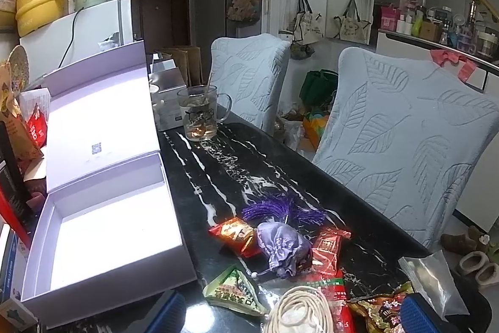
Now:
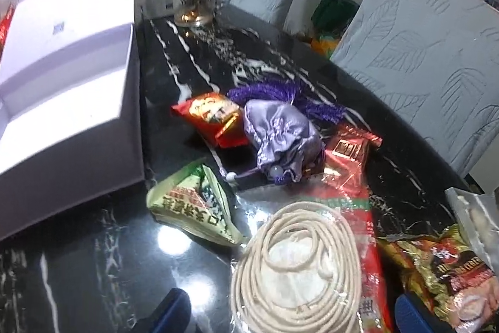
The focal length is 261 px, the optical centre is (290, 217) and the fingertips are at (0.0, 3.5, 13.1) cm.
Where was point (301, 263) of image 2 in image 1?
[300, 320]
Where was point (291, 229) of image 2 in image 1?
[293, 303]
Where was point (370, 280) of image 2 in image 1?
[343, 326]
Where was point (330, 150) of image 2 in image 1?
[315, 248]
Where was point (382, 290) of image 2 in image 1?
[352, 330]
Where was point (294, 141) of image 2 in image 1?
[289, 253]
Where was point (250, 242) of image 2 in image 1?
[270, 313]
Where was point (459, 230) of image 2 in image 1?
[411, 285]
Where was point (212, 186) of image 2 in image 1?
[244, 282]
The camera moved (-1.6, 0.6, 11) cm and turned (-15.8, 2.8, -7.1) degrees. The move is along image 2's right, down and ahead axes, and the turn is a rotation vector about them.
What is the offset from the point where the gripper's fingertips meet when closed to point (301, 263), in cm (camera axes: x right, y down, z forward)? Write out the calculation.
Match in image 1: (300, 320)
Lens distortion: small
Corrected for the turn = (300, 320) rotated by (15.8, -2.8, 7.1) degrees = (279, 243)
Shift in x = 279 - 301 = -22 px
Pixels from centre = 279 - 290 = -11 px
Depth = (focal length * move right - pixels from centre * move ahead) / shift = (261 * (-1.6) - (-11) * 11) / (-22) = (-417.6 - (-121)) / (-22) = -296.6 / (-22) = 13.5 cm
Right of the camera = (x - centre x) * depth / focal length = (301 - 290) * 13.5 / 261 = 0.6 cm
Down from the camera = (y - centre y) * depth / focal length = (263 - 217) * 13.5 / 261 = 2.4 cm
Offset = (right, down, depth) - fingertips = (0.6, 2.4, 13.5) - (0.0, 3.5, 13.1) = (0.6, -1.1, 0.4) cm
Would closing now pinch that exact spot? maybe
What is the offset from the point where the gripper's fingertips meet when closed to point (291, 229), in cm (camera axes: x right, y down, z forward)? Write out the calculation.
Match in image 1: (293, 303)
Lens distortion: too large to triangulate
Estimated depth ≈ 14.2 cm
Right of the camera = (x - centre x) * depth / focal length = (291 - 290) * 14.2 / 261 = 0.1 cm
Down from the camera = (y - centre y) * depth / focal length = (229 - 217) * 14.2 / 261 = 0.7 cm
Offset = (right, down, depth) - fingertips = (0.1, 0.7, 14.2) - (0.0, 3.5, 13.1) = (0.1, -2.8, 1.1) cm
Would closing now pinch that exact spot? no
